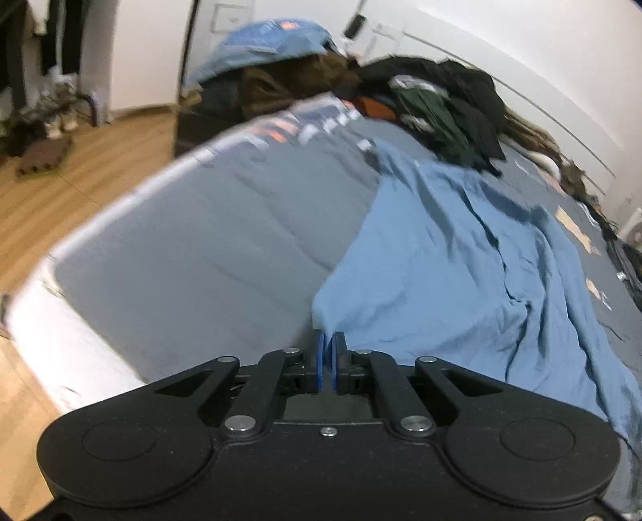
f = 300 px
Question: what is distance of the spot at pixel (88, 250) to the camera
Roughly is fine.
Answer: 0.23 m

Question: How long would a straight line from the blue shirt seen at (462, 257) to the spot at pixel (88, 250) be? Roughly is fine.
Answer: 0.44 m

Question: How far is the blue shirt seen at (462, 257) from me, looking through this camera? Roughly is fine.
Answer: 0.38 m

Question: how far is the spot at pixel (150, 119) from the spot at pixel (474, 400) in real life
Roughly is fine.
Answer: 1.75 m

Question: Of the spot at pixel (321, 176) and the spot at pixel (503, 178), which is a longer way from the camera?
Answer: the spot at pixel (503, 178)

